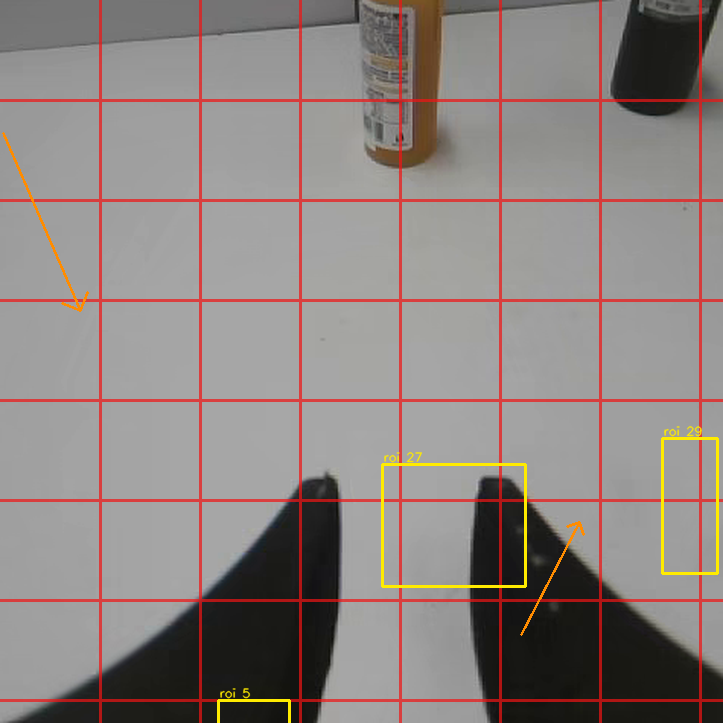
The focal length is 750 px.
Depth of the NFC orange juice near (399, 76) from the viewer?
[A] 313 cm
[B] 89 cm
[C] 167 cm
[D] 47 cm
[D]
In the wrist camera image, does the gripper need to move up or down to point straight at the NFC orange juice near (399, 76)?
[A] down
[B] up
[B]
